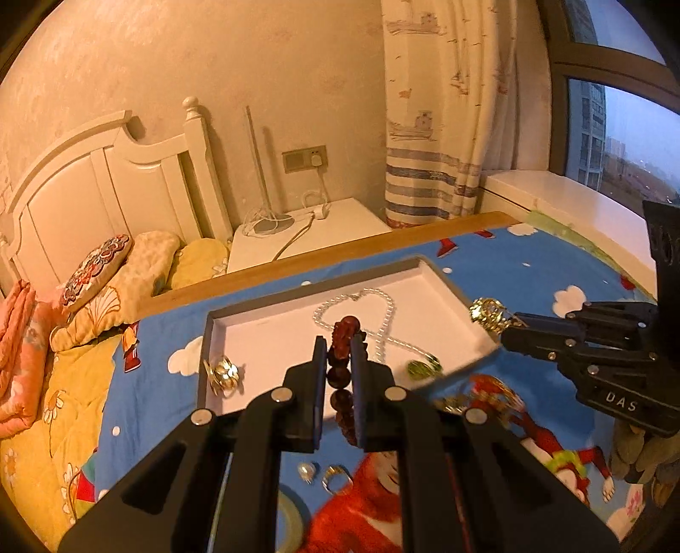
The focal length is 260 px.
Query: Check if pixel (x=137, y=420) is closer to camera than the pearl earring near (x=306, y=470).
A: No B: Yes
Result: A
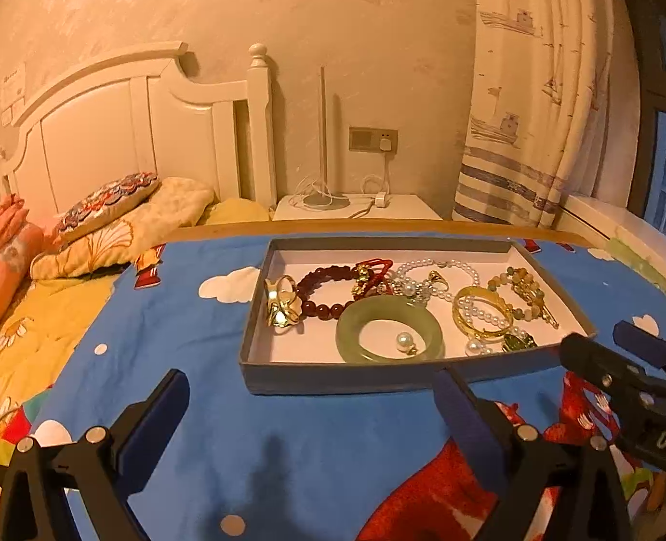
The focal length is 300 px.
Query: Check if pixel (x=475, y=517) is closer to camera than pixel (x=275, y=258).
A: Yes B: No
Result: A
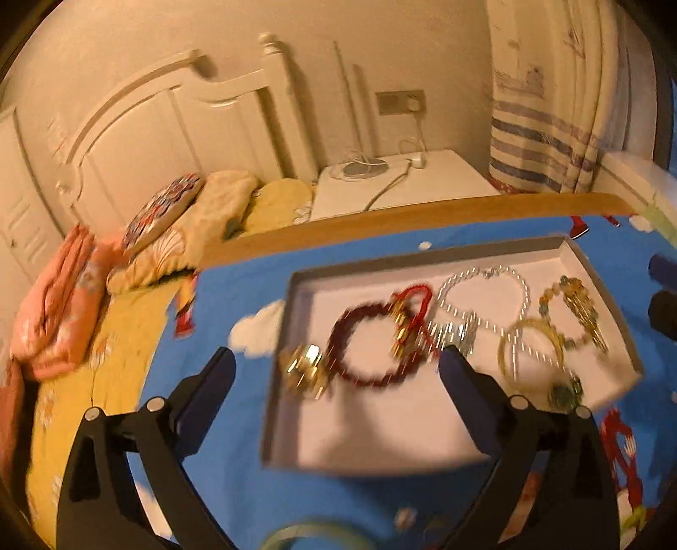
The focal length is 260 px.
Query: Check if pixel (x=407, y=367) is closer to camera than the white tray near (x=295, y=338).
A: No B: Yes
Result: B
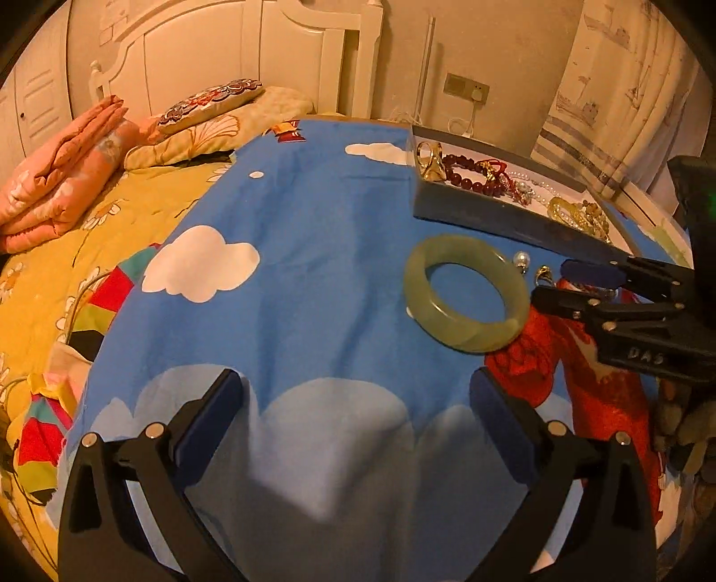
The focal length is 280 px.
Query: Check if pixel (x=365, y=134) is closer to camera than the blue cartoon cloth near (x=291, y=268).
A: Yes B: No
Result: B
